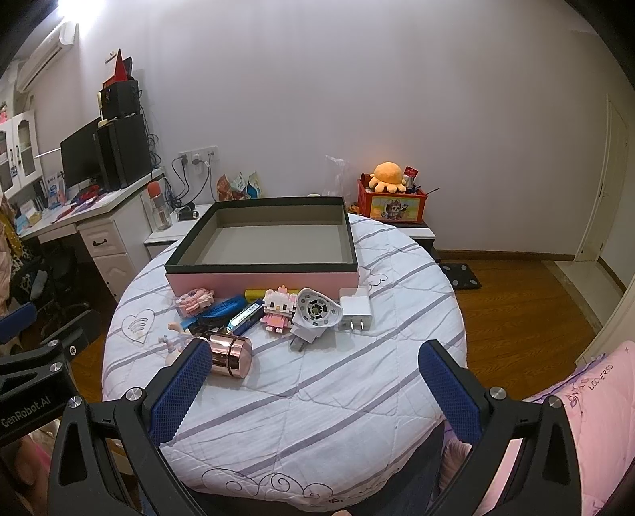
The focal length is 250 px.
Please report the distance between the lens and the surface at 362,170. Approx. 128.1 cm
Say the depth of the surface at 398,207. Approx. 116.5 cm
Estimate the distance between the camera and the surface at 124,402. Approx. 5.2 cm
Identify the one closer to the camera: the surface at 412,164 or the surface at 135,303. The surface at 135,303
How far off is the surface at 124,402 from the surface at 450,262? Approx. 184.5 cm
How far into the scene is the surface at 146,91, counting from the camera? Approx. 91.5 cm
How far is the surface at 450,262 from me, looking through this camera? Approx. 159.3 cm
